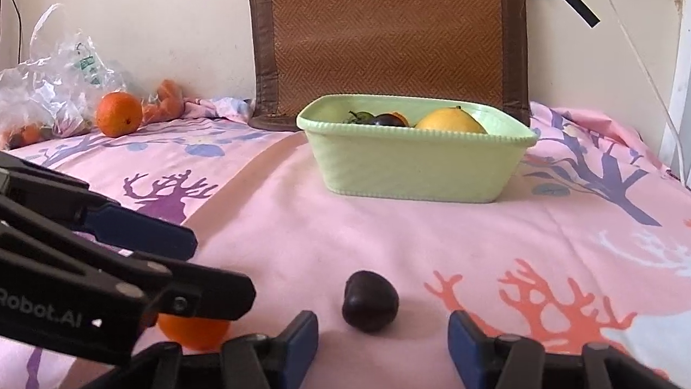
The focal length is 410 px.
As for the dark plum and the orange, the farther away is the orange.
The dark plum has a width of 2.3 cm.
